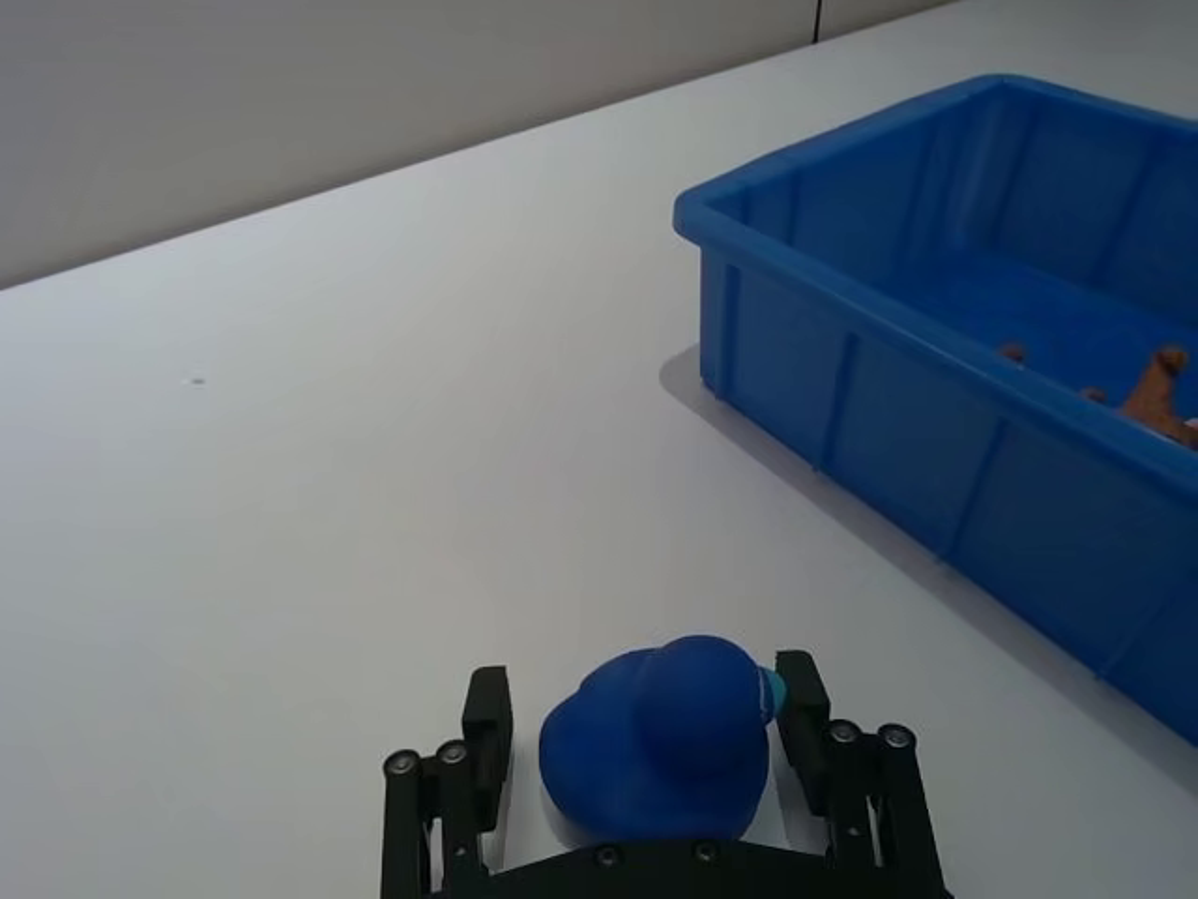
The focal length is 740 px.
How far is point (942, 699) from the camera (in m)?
0.183
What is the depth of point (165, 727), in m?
0.188
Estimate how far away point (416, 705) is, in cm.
18.9
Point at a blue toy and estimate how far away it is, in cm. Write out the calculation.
Position in the image: (656, 753)
Endpoints: (541, 737), (766, 737)
Size in the image = 766 - 541 = 225 px
Physical size ~ 4.9 cm
Distance from the camera = focal length * physical size / size in the image = 740 * 4.9 / 225 = 16.1 cm
